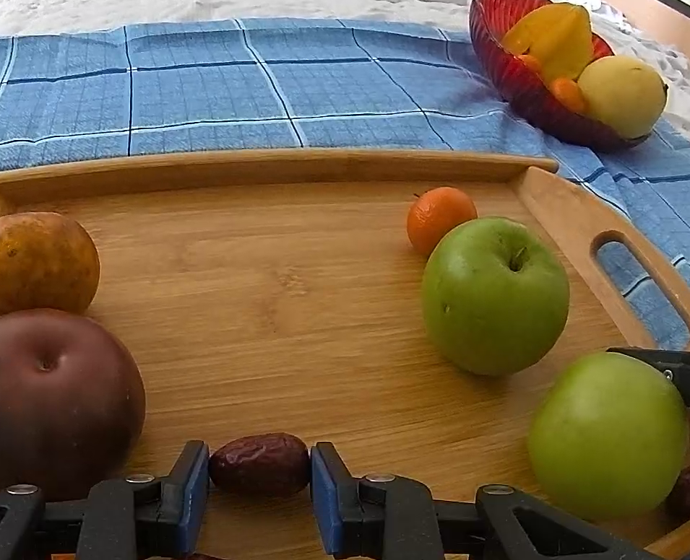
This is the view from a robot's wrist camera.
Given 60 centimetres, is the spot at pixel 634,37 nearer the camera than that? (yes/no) no
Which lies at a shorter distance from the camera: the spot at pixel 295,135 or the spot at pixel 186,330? the spot at pixel 186,330
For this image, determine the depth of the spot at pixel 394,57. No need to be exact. 49 centimetres
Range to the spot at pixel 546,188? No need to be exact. 33 centimetres
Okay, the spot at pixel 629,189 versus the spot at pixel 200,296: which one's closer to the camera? the spot at pixel 200,296
